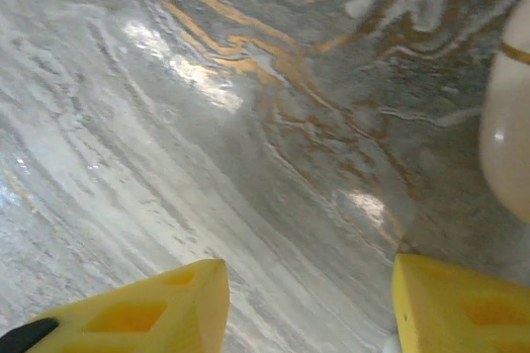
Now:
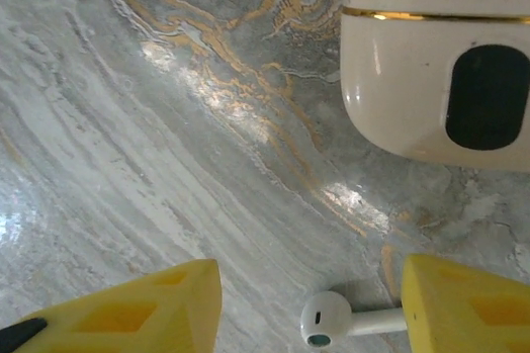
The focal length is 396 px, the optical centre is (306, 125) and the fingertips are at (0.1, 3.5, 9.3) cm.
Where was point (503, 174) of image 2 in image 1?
out of view
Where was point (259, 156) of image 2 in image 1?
[335, 207]
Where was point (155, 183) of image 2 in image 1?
[197, 229]
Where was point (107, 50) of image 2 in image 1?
[143, 73]
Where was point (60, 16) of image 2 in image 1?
[81, 29]
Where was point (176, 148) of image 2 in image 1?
[228, 192]
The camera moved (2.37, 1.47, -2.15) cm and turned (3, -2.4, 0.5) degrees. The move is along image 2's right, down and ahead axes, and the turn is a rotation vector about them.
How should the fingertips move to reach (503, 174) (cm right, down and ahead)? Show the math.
Same point in image 1: out of view, so can't triangulate
Depth ≈ 9.4 cm
Right of the camera = (x − centre x) × depth ÷ focal length = (503 − 306) × 9.4 ÷ 396 = 4.7 cm
Down from the camera = (y − centre y) × depth ÷ focal length = (174 − 125) × 9.4 ÷ 396 = 1.2 cm
From the fingertips = (right, down, depth) − fingertips = (4.7, 1.2, 9.4) − (0.1, 3.5, 9.3) = (4.6, -2.3, 0.1) cm
Would the fingertips close on that exact spot? no
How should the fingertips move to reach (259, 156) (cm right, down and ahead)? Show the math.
Same point in image 1: (335, 207)
Lens distortion: small
Without the rotation = (335, 207) rotated by (-3, 2.4, -0.5) degrees = (353, 229)
Parallax in x = 353 − 259 = 94 px
Pixels from centre = 353 − 306 = 47 px
Depth = (focal length × move right − pixels from centre × move ahead) ÷ parallax = (396 × 2.37 − 47 × (-2.15)) ÷ 94 = (938.52 − (-101.05)) ÷ 94 = 1039.57 ÷ 94 = 11.1 cm
Right of the camera = (x − centre x) × depth ÷ focal length = (259 − 306) × 11.1 ÷ 396 = -1.3 cm
Down from the camera = (y − centre y) × depth ÷ focal length = (156 − 125) × 11.1 ÷ 396 = 0.9 cm
From the fingertips = (right, down, depth) − fingertips = (-1.3, 0.9, 11.1) − (0.1, 3.5, 9.3) = (-1.4, -2.6, 1.8) cm
Would the fingertips close on that exact spot? no
